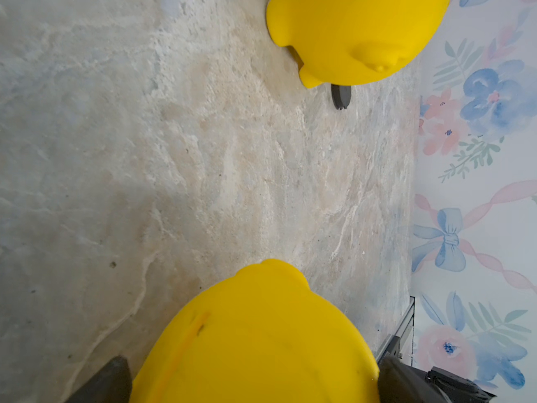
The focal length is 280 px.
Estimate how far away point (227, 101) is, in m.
0.160
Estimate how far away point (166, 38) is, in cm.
12.8
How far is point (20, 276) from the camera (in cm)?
9.1
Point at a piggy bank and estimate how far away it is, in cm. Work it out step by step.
Position in the image: (358, 13)
Edge pixels: (267, 23), (439, 23)
Apparent size = 439 − 267 = 172 px
Actual size ≈ 10.1 cm
Distance = focal length × actual size / apparent size = 280 × 10.1 / 172 = 16.4 cm
